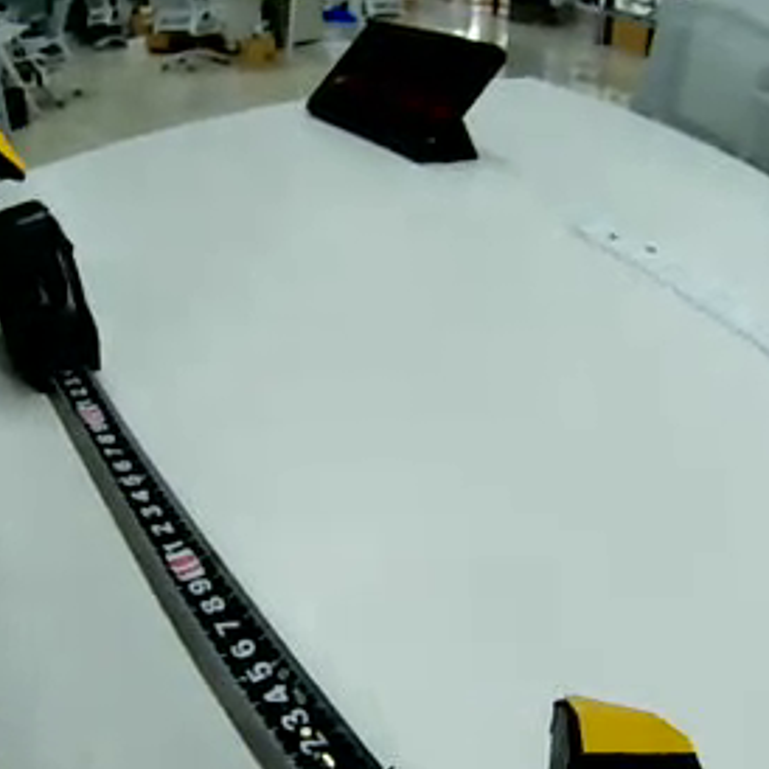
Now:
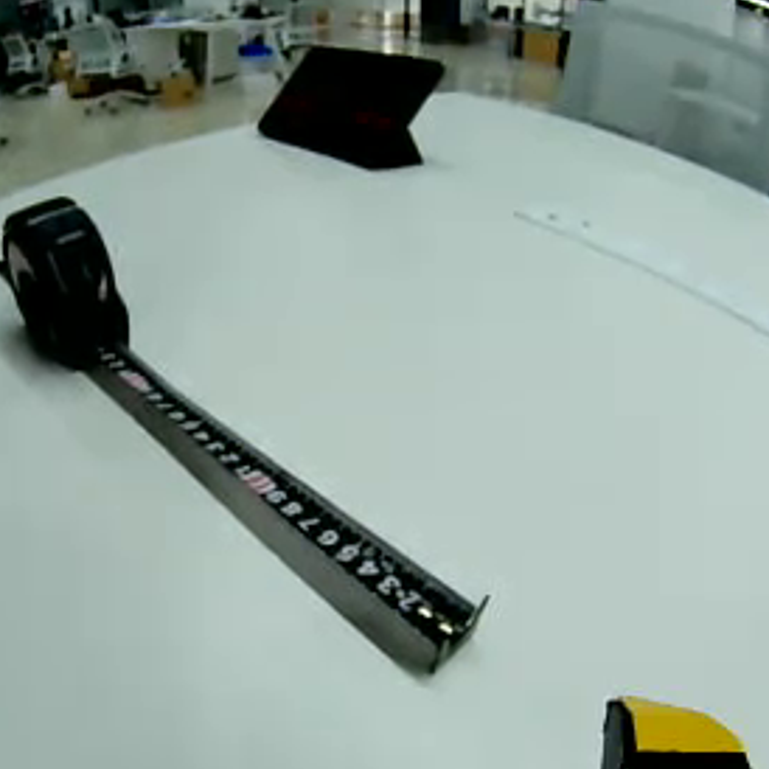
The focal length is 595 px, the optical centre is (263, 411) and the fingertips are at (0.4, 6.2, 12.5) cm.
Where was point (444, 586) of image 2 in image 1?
[354, 735]
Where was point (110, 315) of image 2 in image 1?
[80, 333]
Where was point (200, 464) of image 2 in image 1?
[133, 530]
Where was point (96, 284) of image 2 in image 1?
[61, 301]
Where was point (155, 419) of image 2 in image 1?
[100, 467]
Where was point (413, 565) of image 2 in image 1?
[327, 702]
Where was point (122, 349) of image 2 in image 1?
[88, 373]
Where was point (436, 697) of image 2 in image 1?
out of view
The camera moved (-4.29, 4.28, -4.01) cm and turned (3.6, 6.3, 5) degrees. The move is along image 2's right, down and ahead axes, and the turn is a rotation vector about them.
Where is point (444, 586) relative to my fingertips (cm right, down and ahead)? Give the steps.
In image 1: (354, 735)
Lens distortion: too large to triangulate
Estimated depth ~ 19.3 cm
Right of the camera ~ 6.2 cm
Down from the camera ~ 6.0 cm
From the fingertips = (right, down, depth) - fingertips = (6.2, 6.0, 19.3) - (0.4, 6.2, 12.5) = (5.8, -0.2, 6.8) cm
Between the fingers? no
